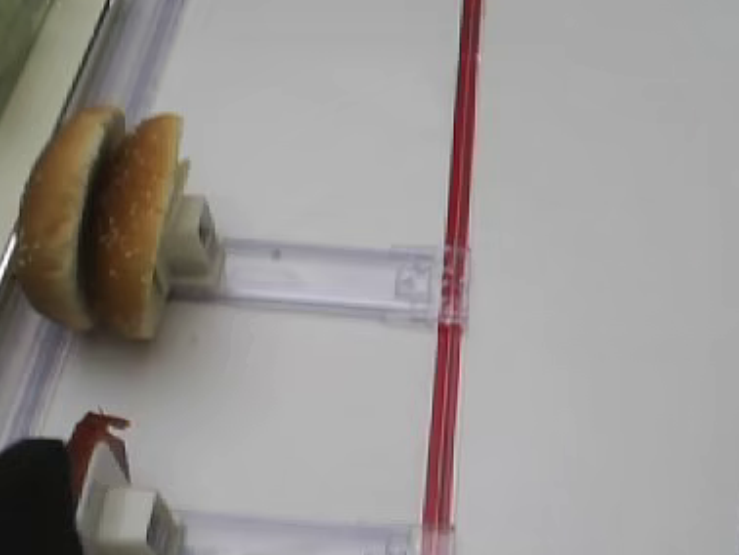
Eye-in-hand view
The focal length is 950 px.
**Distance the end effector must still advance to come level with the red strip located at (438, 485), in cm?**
About 20.9 centimetres along the axis.

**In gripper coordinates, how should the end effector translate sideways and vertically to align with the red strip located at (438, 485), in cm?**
Go 1.2 centimetres to the right and 14.5 centimetres down.

